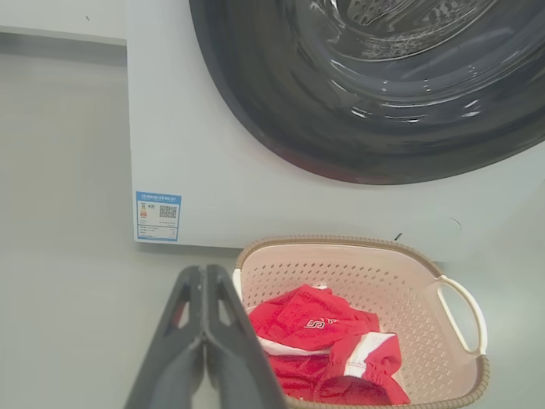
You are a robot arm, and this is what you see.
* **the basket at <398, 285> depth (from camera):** 61.3cm
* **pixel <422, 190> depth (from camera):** 61.8cm
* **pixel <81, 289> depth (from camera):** 57.1cm
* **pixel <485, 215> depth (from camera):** 68.2cm
